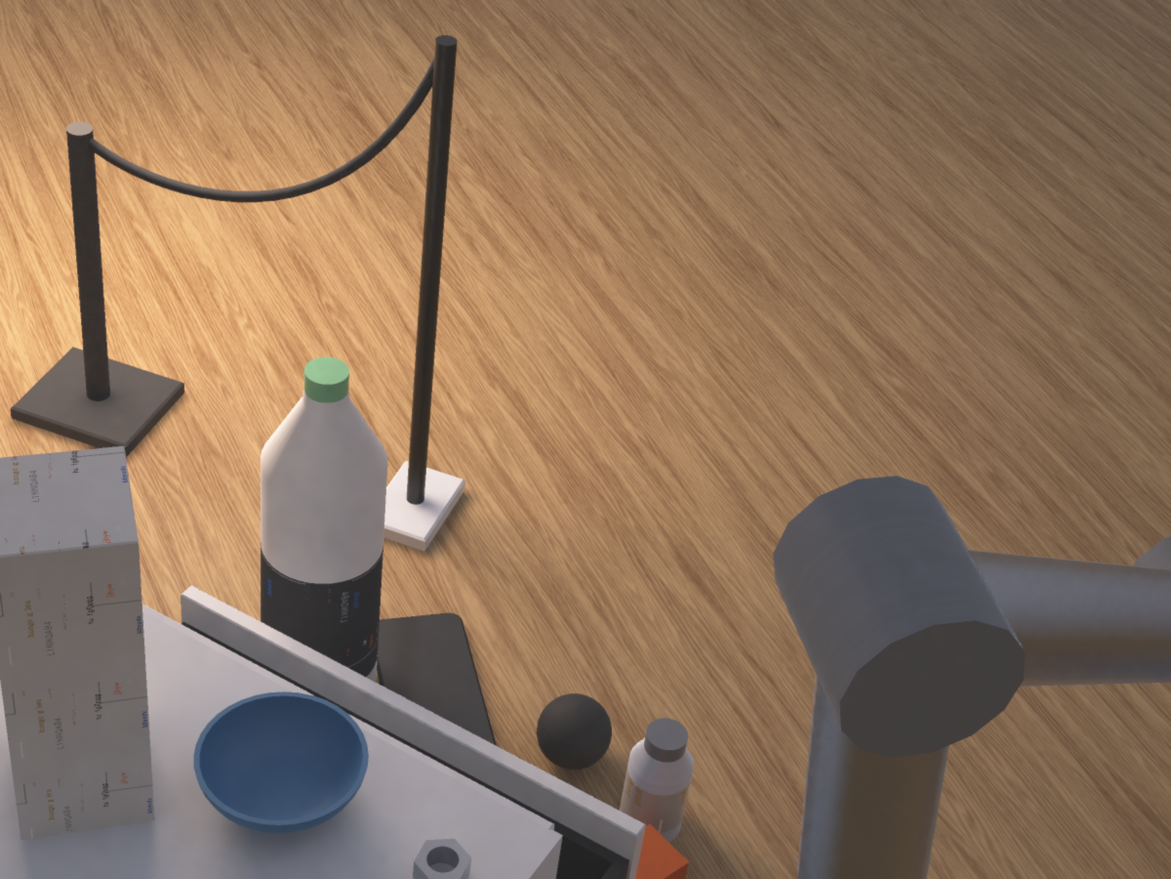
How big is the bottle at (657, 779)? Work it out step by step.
Physical size ≈ 8.2 cm
Opposite edges: (648, 825), (670, 718)
Apparent size = √((670 - 648)² + (825 - 718)²) = 109 px
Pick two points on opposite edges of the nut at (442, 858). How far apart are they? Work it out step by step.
Physical size ≈ 2.8 cm
Opposite edges: (416, 858), (470, 858)
Apparent size = 470 - 416 = 54 px
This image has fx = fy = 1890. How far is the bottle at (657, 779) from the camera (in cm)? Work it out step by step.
Depth = focal length · physical size / apparent size = 1890 · 8.2 / 109 = 142.2 cm
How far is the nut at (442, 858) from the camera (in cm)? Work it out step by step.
Depth = focal length · physical size / apparent size = 1890 · 2.8 / 54 = 98.0 cm
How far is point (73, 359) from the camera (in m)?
1.717
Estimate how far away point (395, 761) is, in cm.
103.0
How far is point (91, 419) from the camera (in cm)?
165.7
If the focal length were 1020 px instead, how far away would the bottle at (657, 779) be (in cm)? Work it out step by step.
Depth = focal length · physical size / apparent size = 1020 · 8.2 / 109 = 76.7 cm
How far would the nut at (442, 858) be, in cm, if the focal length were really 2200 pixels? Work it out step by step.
Depth = focal length · physical size / apparent size = 2200 · 2.8 / 54 = 114.1 cm
